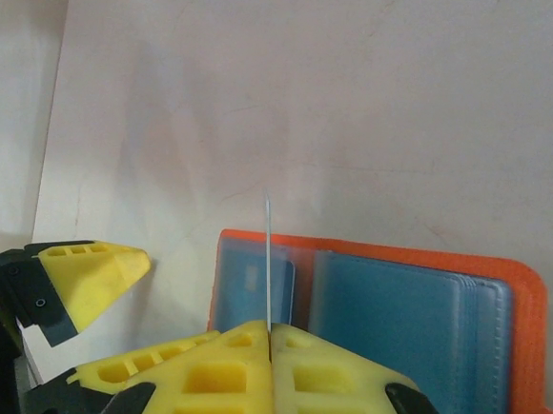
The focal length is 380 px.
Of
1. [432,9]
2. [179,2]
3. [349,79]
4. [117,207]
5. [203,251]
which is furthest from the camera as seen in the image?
[117,207]

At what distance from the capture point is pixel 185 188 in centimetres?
23.1

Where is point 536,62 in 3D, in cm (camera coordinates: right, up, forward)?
(7.1, 4.0, 10.4)

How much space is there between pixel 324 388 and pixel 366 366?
10 millimetres

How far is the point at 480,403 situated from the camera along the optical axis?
0.312 ft

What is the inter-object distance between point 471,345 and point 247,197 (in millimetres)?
117

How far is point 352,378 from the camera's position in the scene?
0.224 ft

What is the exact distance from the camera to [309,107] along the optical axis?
163mm

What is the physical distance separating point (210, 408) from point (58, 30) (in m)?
0.673

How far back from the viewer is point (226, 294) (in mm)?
182

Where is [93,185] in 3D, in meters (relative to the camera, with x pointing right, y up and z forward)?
(-0.179, 0.022, 0.361)

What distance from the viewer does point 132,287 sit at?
27.3 cm

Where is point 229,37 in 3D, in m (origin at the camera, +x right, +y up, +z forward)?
(-0.027, 0.098, 0.214)

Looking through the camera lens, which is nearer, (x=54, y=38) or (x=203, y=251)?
(x=203, y=251)

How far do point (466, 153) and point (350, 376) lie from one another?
3.09 inches

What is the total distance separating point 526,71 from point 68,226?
0.436 metres

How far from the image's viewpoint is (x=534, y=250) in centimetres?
9.9

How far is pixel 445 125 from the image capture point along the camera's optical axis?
119 millimetres

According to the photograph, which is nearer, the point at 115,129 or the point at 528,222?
the point at 528,222

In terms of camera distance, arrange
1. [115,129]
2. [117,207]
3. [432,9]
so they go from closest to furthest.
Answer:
[432,9] < [117,207] < [115,129]

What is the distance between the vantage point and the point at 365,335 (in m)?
0.120

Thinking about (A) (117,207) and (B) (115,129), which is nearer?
(A) (117,207)

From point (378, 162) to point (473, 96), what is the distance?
0.118 feet
